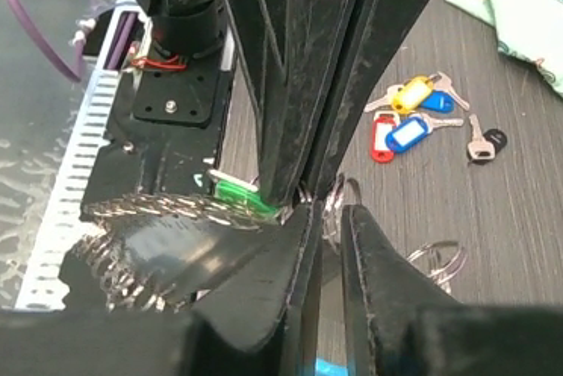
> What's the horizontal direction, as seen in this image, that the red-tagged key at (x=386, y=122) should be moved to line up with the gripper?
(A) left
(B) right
A
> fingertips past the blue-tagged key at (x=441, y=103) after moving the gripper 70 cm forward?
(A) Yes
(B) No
A
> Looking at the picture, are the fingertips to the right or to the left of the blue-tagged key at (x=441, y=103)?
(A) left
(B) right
A
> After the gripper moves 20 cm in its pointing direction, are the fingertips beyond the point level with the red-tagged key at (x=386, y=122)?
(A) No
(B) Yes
A
